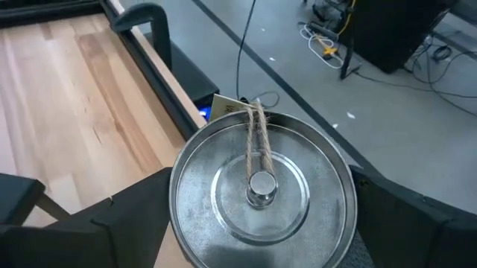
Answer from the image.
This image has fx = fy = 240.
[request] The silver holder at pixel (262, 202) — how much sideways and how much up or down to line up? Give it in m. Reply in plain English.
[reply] Correction is 0.000 metres right and 0.005 metres down.
